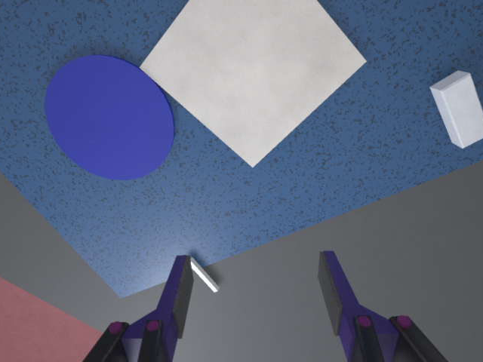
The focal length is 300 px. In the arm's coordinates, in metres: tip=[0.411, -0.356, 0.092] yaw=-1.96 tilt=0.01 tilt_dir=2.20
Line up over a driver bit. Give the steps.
Driver bit: at (204, 275)
Spot straight below the gripper: (252, 186)
Gap right in the picture ≈ -0.048 m
Gap up in the picture ≈ -0.089 m
Picture right, in the arm's axes = (cos(yaw), sin(yaw)) = (cos(-1.96), sin(-1.96)) = (-0.379, -0.925)
Picture up, in the arm's axes = (-sin(yaw), cos(yaw)) = (0.925, -0.379)
Move = gap right × picture right + gap up × picture up = -0.048 × (-0.379, -0.925) + (-0.089) × (0.925, -0.379) = (-0.064, 0.078) m
New position = tip + move = (0.411, -0.356) + (-0.064, 0.078) = (0.347, -0.278) m
Distance to move = √((-0.064)² + 0.078²) = 0.101 m
Lined up already (within 0.02 m)? 0.101 ≥ 0.02, so no
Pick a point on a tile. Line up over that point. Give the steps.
Tile: at (252, 67)
Spot straight below the gripper: (252, 186)
Gap right in the picture ≈ 0.003 m
Gap up in the picture ≈ 0.091 m
Picture right, in the arm's axes = (cos(yaw), sin(yaw)) = (cos(-1.96), sin(-1.96)) = (-0.379, -0.925)
Picture up, in the arm's axes = (-sin(yaw), cos(yaw)) = (0.925, -0.379)
Move = gap right × picture right + gap up × picture up = 0.003 × (-0.379, -0.925) + 0.091 × (0.925, -0.379) = (0.083, -0.037) m
New position = tip + move = (0.411, -0.356) + (0.083, -0.037) = (0.494, -0.393) m
Distance to move = √(0.083² + (-0.037)²) = 0.091 m
Lined up already (within 0.02 m)? 0.091 ≥ 0.02, so no
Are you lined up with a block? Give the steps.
Block: at (460, 108)
Spot straight below the gripper: (252, 186)
Gap right in the picture ≈ 0.137 m
Gap up in the picture ≈ 0.061 m
Picture right, in the arm's axes = (cos(yaw), sin(yaw)) = (cos(-1.96), sin(-1.96)) = (-0.379, -0.925)
Picture up, in the arm's axes = (-sin(yaw), cos(yaw)) = (0.925, -0.379)
Move = gap right × picture right + gap up × picture up = 0.137 × (-0.379, -0.925) + 0.061 × (0.925, -0.379) = (0.005, -0.150) m
New position = tip + move = (0.411, -0.356) + (0.005, -0.150) = (0.416, -0.506) m
Distance to move = √(0.005² + (-0.150)²) = 0.150 m
Lined up (within 0.02 m)? 0.150 ≥ 0.02, so no
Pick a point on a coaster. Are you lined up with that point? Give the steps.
Coaster: at (109, 117)
Spot straight below the gripper: (252, 186)
Gap right in the picture ≈ -0.100 m
Gap up in the picture ≈ 0.063 m
Picture right, in the arm's axes = (cos(yaw), sin(yaw)) = (cos(-1.96), sin(-1.96)) = (-0.379, -0.925)
Picture up, in the arm's axes = (-sin(yaw), cos(yaw)) = (0.925, -0.379)
Move = gap right × picture right + gap up × picture up = -0.100 × (-0.379, -0.925) + 0.063 × (0.925, -0.379) = (0.096, 0.069) m
New position = tip + move = (0.411, -0.356) + (0.096, 0.069) = (0.507, -0.287) m
Distance to move = √(0.096² + 0.069²) = 0.118 m
Lined up (within 0.02 m)? 0.118 ≥ 0.02, so no
